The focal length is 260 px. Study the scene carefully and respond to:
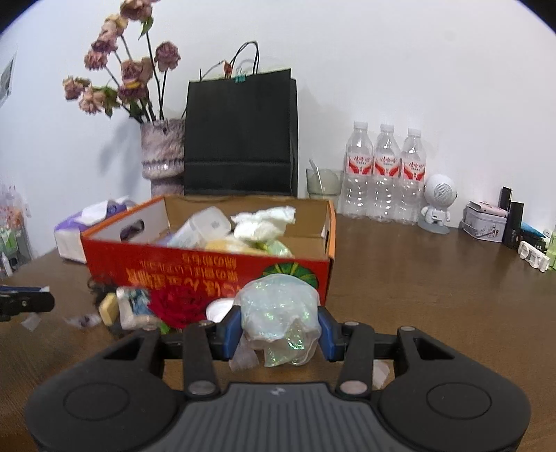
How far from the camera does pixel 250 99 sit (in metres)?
0.48

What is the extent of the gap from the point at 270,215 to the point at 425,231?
418 millimetres

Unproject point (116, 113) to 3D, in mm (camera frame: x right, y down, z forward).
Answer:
(-554, -468, 663)

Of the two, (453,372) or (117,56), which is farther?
(117,56)

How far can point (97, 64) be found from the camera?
0.40 metres

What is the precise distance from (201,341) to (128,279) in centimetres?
26.1

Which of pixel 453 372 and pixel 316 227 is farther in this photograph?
pixel 316 227

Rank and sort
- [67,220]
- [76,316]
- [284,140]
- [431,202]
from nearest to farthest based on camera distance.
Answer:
[76,316] < [67,220] < [284,140] < [431,202]

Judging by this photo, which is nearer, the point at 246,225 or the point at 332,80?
the point at 246,225

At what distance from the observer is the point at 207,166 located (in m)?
0.55

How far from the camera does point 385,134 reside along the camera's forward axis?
50.8cm

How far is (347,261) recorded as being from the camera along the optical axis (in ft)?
1.25

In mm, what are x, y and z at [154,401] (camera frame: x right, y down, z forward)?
(-28, 34, 47)

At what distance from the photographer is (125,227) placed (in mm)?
377

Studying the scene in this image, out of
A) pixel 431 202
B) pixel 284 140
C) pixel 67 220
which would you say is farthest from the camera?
pixel 431 202

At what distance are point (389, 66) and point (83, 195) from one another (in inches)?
45.60

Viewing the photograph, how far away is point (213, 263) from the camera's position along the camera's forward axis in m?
0.25

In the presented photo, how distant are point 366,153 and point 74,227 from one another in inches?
23.46

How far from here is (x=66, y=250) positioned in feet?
1.18

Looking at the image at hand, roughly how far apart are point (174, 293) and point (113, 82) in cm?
84.7

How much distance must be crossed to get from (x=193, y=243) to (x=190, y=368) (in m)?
0.25

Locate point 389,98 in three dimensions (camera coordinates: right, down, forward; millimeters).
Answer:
(260, -358, 492)

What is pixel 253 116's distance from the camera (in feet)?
1.60
